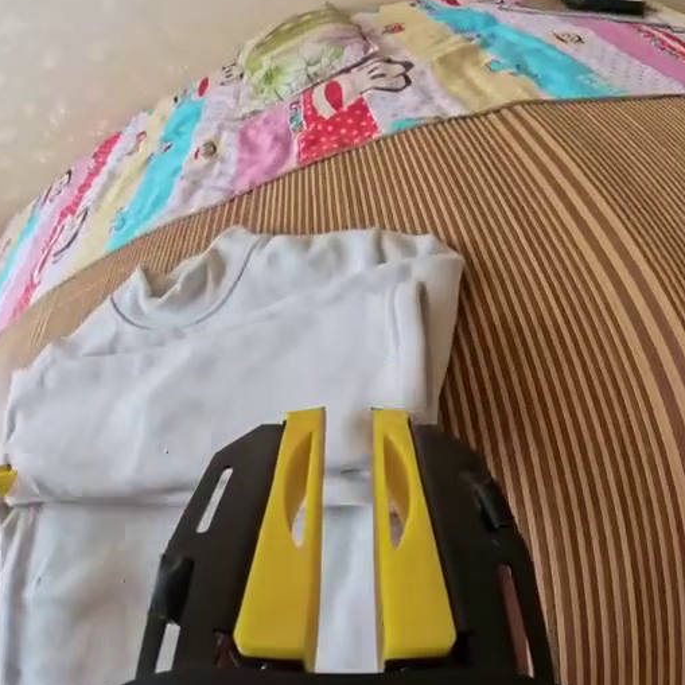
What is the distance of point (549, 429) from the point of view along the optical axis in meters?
0.191

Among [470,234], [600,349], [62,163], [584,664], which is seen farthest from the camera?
[62,163]

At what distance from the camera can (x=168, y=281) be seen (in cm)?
37.8

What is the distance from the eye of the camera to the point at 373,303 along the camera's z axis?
0.831 feet

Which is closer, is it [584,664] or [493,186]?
[584,664]

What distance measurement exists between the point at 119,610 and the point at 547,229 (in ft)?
1.449

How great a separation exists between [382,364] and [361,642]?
15.9 centimetres

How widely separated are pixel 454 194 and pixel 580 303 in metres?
0.151

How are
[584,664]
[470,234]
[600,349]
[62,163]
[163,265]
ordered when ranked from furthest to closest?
[62,163], [163,265], [470,234], [600,349], [584,664]

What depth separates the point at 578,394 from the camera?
197 millimetres

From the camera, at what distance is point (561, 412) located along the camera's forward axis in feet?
0.639

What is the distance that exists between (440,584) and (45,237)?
1.114 m

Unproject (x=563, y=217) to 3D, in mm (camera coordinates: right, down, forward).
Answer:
(174, -107, 269)

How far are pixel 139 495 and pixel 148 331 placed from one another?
168mm

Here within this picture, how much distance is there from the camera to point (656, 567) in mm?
131

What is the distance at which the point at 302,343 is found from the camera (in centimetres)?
26.2

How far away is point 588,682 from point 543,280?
0.250 meters

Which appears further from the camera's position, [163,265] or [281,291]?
[163,265]

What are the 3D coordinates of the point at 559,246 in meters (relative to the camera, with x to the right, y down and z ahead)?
(0.160, -0.078, 0.255)

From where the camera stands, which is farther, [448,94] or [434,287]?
[448,94]

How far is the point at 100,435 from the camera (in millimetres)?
286

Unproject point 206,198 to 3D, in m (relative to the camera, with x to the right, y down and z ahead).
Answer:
(-0.192, -0.213, 0.513)

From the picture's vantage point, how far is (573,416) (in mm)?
191
